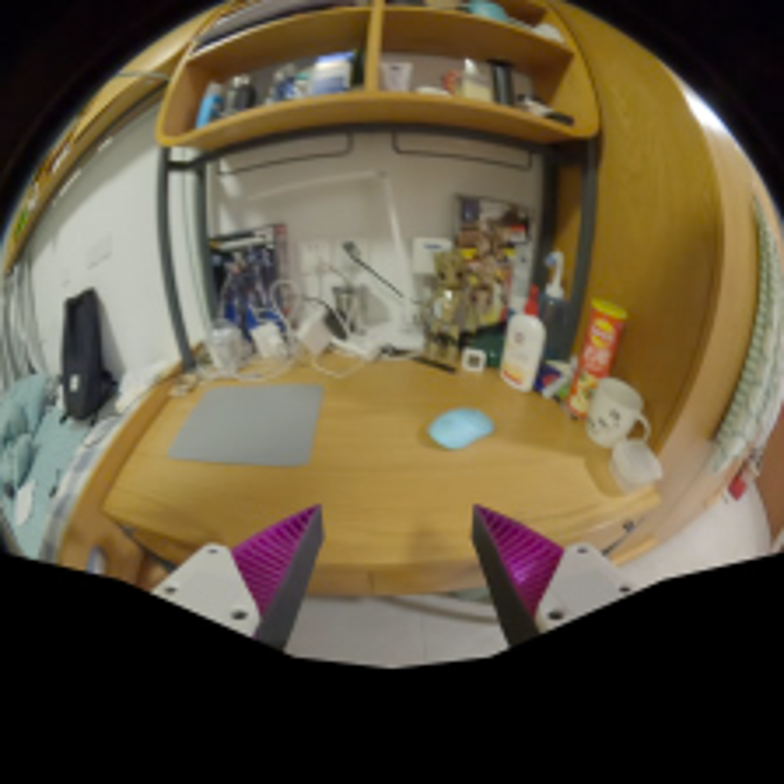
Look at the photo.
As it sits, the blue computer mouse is 1.2 inches tall.
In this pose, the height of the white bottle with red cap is 6.1 inches.
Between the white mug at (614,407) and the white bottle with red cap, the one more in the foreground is the white mug.
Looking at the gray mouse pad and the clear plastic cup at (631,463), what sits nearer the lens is the clear plastic cup.
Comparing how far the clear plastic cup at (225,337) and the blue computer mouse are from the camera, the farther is the clear plastic cup.
